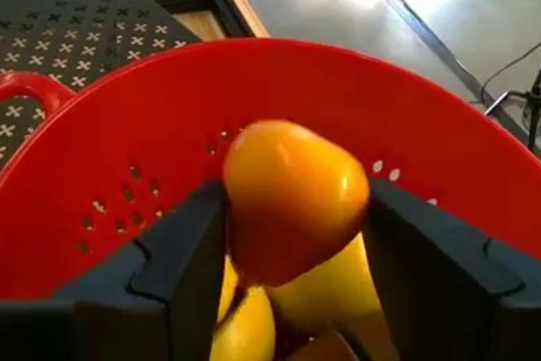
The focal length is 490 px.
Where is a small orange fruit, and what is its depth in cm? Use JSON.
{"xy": [294, 179], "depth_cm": 8.8}
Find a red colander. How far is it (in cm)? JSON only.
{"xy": [128, 146], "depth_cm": 14.7}
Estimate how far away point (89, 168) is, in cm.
13.6
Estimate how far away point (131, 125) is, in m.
0.144
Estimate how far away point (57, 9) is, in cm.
26.2
